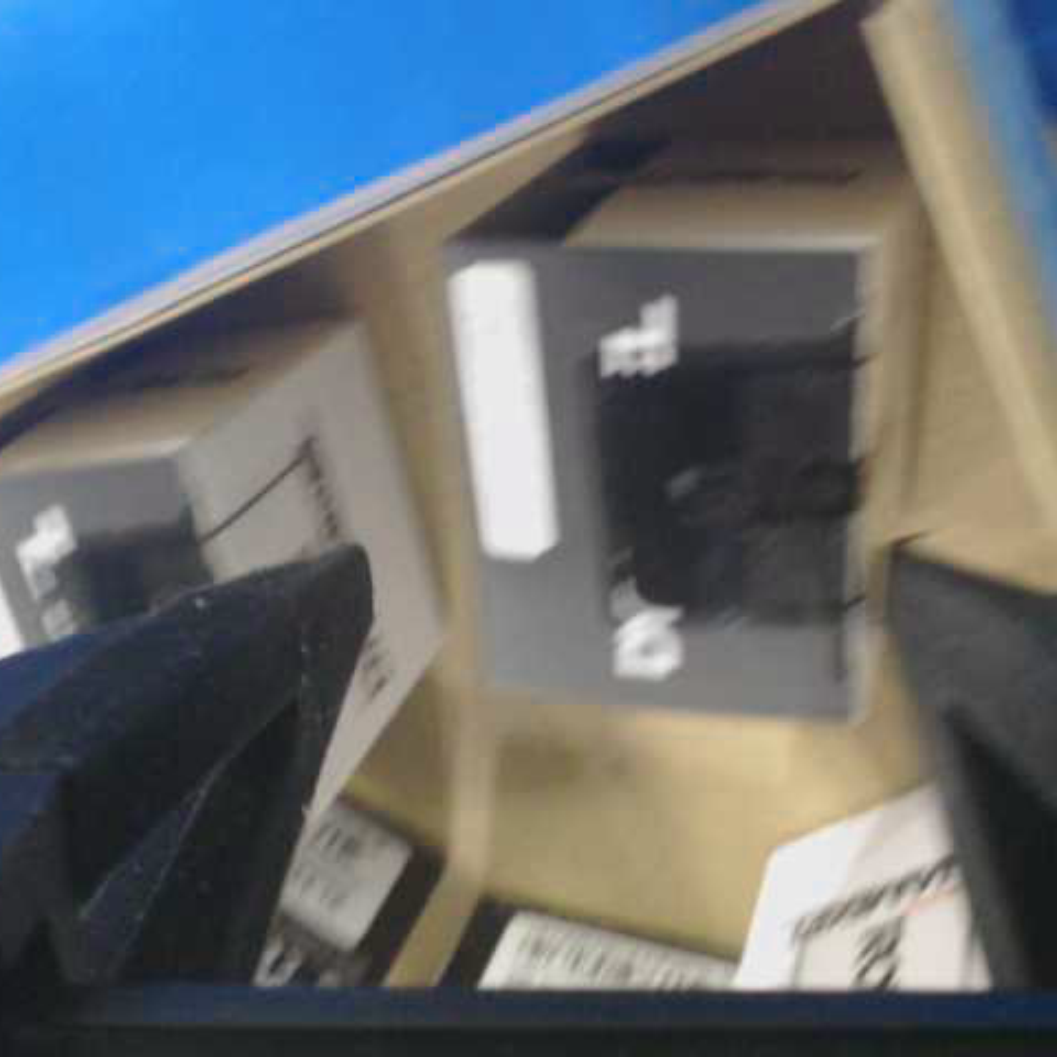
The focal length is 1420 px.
How broad is the white label strip at (x=492, y=291) in cm? Tell me briefly. That'd be about 1.0 cm.
How far back from the lens is the white label strip at (x=492, y=291) in cm? Tell me briefly. That's 15.9 cm.
How long is the white label strip at (x=492, y=291) physically in cm? Tell me briefly. Around 3.7 cm, longest side.
